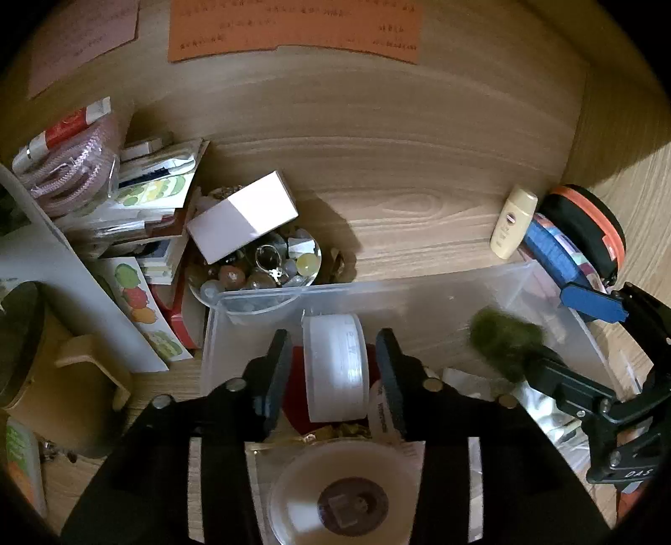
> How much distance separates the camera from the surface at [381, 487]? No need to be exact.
roughly 8 centimeters
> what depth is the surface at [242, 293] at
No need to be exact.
roughly 14 centimeters
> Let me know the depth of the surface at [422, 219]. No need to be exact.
roughly 28 centimeters
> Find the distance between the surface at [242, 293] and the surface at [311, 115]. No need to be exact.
roughly 15 centimeters
